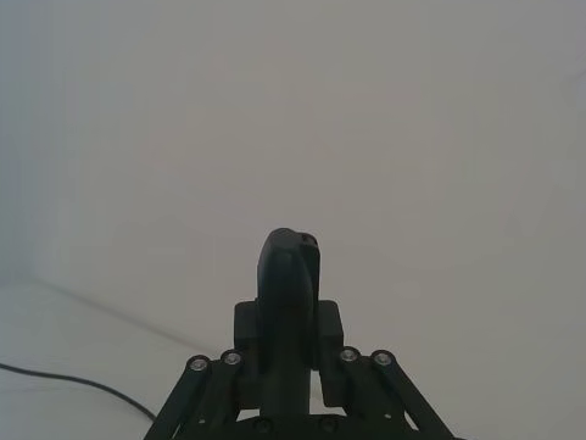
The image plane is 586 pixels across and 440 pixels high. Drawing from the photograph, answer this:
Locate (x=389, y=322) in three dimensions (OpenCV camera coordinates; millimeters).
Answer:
(108, 116, 550)

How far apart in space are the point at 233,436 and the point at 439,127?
0.44 meters

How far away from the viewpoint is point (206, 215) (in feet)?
2.15

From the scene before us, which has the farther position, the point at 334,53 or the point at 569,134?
the point at 334,53

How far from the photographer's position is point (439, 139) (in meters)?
0.49

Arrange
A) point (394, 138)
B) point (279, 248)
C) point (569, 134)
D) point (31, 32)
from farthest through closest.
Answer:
point (31, 32), point (394, 138), point (569, 134), point (279, 248)

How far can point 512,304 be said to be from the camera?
48.5 centimetres

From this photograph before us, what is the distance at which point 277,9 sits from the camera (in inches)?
22.05

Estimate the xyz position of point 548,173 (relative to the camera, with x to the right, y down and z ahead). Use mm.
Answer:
(234, -43, 454)

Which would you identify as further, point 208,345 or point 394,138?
point 208,345

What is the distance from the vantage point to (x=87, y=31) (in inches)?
28.41

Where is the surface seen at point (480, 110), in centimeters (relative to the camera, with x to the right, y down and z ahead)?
(18.0, -10.6, 47.4)

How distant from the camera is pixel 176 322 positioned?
0.71 metres

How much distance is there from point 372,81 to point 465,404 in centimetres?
35.9

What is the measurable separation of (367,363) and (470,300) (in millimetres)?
393

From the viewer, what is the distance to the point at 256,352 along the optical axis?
151 millimetres

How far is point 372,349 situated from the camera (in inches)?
22.24

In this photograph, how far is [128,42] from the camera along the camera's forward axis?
68.2 cm

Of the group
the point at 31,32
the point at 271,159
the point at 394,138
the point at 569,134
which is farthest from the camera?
the point at 31,32

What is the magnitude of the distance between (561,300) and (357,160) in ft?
0.79

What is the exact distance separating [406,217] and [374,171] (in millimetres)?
61

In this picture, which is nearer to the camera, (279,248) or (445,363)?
(279,248)

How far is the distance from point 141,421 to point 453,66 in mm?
490
